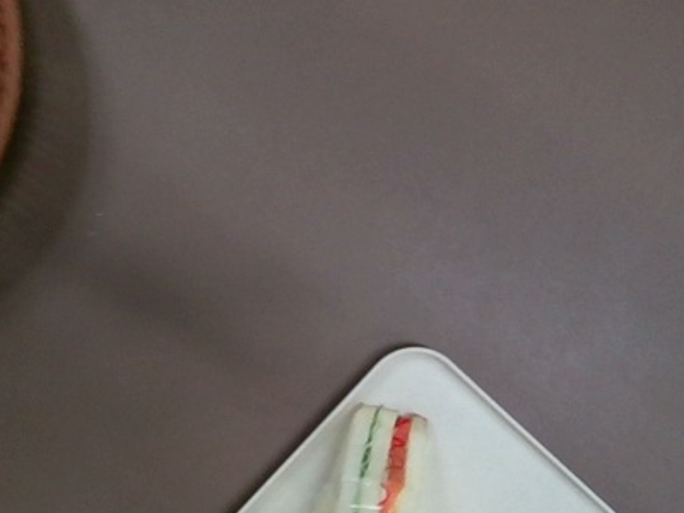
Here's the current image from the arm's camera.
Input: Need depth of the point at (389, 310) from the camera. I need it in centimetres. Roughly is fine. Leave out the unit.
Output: 44
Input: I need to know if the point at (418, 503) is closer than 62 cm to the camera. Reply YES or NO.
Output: YES
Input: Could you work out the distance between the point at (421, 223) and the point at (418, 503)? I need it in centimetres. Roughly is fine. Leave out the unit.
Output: 19
